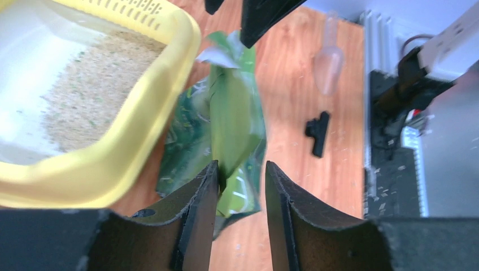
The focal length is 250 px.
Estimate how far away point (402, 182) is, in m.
0.473
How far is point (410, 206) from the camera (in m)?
0.456
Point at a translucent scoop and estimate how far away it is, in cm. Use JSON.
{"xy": [330, 56], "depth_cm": 52.7}
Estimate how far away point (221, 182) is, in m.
0.147
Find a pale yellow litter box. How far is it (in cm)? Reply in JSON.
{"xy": [82, 178], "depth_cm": 24.0}
